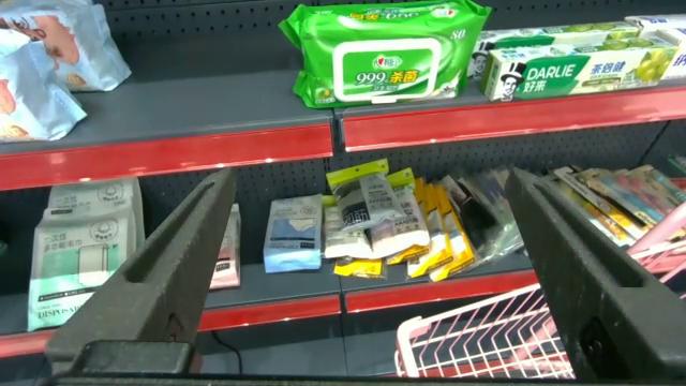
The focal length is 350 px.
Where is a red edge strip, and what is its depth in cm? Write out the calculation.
Position in the image: (274, 145)
Edge pixels: (163, 140), (166, 172)
Size in the image = √((166 − 163)² + (172 − 140)²) = 32 px
True size ≈ 3.7 cm
Distance = focal length × true size ÷ size in the image = 350 × 3.7 ÷ 32 = 40.5 cm
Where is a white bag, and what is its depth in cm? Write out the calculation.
Position in the image: (41, 112)
Edge pixels: (42, 47), (42, 139)
Size in the image = 139 − 47 = 92 px
True size ≈ 9.8 cm
Distance = focal length × true size ÷ size in the image = 350 × 9.8 ÷ 92 = 37.3 cm
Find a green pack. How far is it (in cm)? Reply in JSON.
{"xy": [387, 52], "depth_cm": 35.9}
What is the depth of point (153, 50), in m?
0.57
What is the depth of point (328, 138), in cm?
40.9
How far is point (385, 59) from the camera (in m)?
0.37
